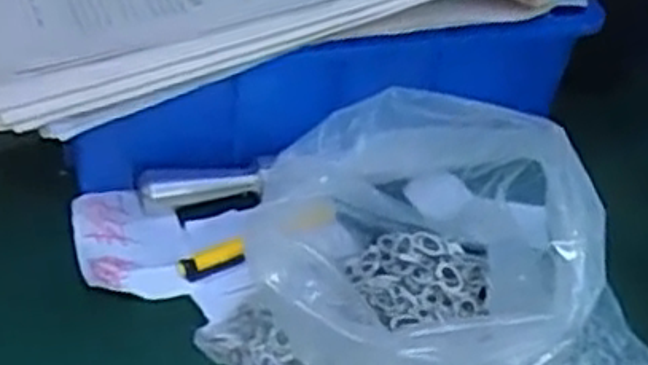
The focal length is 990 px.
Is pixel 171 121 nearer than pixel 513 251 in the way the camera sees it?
No

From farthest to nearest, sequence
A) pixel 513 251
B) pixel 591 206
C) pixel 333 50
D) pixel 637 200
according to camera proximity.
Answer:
pixel 637 200 → pixel 333 50 → pixel 513 251 → pixel 591 206

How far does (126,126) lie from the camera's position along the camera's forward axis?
0.492 metres

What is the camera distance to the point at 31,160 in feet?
1.705

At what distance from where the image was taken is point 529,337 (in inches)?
14.07

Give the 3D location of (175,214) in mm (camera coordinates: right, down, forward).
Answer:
(-74, 16, 494)

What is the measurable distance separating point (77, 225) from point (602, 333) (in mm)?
252

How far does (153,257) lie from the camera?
474 mm

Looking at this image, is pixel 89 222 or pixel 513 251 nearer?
pixel 513 251

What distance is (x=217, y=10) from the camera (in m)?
0.448

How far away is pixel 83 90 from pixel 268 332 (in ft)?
0.423

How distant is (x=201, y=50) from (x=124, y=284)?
117 millimetres

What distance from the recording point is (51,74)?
413 mm

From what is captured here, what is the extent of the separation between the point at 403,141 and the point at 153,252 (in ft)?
0.432

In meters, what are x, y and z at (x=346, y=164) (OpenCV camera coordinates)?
(0.010, -0.008, 0.457)

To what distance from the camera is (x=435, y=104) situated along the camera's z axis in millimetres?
435

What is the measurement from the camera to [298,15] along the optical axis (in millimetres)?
439

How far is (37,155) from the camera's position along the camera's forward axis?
20.45 inches

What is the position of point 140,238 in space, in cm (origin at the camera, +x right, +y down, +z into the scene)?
(-9.0, 2.7, 48.3)

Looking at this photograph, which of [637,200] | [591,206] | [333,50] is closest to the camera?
[591,206]

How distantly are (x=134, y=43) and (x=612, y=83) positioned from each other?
0.997ft

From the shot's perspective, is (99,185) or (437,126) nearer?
(437,126)

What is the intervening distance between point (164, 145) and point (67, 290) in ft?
0.296
